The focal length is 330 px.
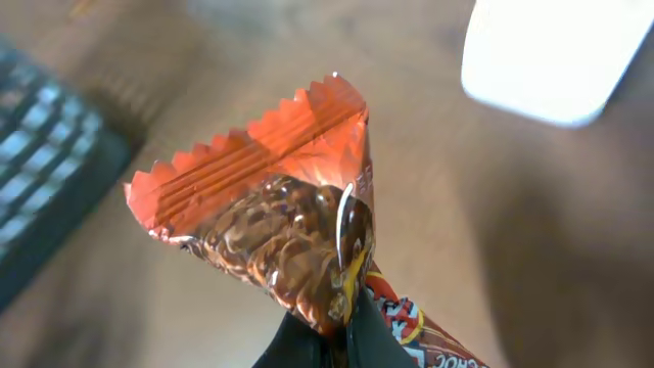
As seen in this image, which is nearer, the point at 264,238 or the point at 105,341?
the point at 264,238

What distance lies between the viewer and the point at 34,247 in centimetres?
32.0

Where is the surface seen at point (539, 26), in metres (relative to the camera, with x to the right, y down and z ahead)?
(0.123, -0.090, 0.188)

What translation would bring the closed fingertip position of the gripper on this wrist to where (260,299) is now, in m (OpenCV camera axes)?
(-0.046, 0.050, 0.145)

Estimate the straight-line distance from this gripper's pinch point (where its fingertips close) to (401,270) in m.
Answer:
0.133

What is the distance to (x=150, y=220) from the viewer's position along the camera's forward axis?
77 millimetres

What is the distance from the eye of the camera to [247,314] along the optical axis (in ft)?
0.782

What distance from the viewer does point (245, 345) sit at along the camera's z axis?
22.9 cm

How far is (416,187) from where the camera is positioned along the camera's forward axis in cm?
23.9

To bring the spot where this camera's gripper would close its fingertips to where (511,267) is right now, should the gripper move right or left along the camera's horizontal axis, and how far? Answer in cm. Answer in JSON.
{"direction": "right", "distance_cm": 11.2}

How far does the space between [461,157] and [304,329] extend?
0.670 ft

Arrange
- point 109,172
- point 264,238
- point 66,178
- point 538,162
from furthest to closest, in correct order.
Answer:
point 109,172 → point 66,178 → point 538,162 → point 264,238

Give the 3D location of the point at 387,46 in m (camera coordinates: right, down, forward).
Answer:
(0.060, -0.129, 0.312)

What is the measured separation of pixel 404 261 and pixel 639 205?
0.448 feet

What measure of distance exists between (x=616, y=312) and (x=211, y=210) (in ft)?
0.688

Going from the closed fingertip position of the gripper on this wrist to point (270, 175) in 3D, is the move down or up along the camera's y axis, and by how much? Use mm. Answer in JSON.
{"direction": "up", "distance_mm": 37}

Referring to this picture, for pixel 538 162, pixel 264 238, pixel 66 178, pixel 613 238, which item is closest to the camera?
pixel 264 238

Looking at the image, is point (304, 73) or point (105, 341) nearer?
point (105, 341)

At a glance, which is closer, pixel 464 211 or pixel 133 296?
pixel 464 211

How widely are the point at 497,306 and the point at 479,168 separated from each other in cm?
9.1

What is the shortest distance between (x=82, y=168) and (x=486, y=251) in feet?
1.161

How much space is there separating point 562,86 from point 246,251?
0.200 meters

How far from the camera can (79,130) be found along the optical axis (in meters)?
0.306

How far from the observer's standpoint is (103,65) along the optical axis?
49.4 centimetres

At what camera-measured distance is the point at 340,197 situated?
0.261 ft

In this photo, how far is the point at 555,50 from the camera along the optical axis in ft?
0.599

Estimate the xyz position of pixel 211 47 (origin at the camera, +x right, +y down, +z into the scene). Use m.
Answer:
(-0.142, -0.170, 0.415)
